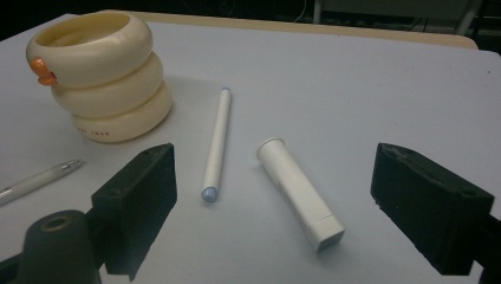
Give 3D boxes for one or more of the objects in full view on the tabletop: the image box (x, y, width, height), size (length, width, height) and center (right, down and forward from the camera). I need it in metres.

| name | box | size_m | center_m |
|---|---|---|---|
| white rectangular tube | [256, 138, 89, 114] | [0.085, 0.021, 0.024] | [0.031, 0.036, 0.183] |

